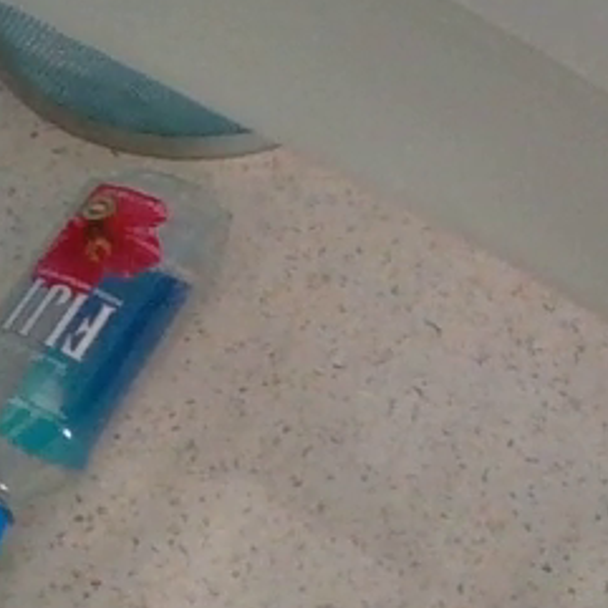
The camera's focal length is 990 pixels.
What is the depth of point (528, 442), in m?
0.40
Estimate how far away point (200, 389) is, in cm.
39.4
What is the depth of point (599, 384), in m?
0.42
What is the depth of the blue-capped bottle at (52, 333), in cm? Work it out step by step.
Actual span ≈ 5.3 cm
Edge pixels: (7, 300), (127, 388)
Span in the image = sqrt((127 - 7)^2 + (388 - 300)^2) = 149 px
Depth = focal length * actual span / span in the image = 990 * 5.3 / 149 = 35.2 cm
